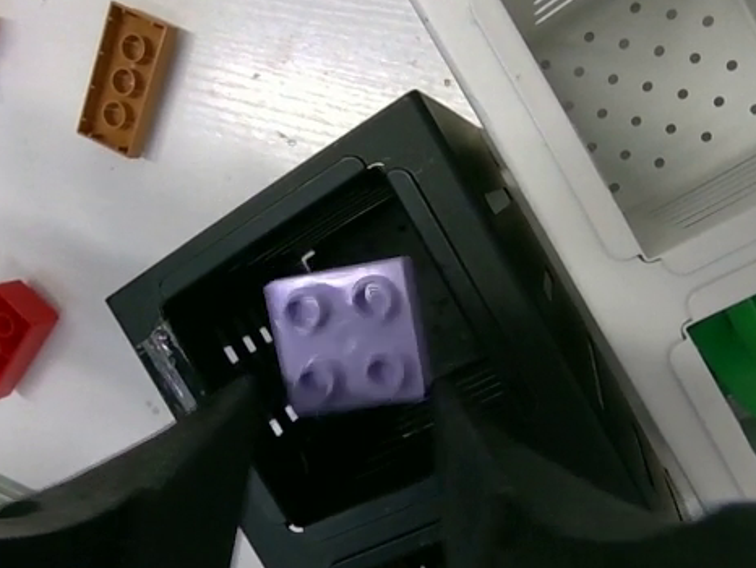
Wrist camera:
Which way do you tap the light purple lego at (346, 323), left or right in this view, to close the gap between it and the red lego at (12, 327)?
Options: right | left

left

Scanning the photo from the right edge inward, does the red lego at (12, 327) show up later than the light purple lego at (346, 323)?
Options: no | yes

yes

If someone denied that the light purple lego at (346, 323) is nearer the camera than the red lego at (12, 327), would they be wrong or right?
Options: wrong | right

wrong

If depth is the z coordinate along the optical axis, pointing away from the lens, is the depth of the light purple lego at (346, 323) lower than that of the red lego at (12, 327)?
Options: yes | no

yes

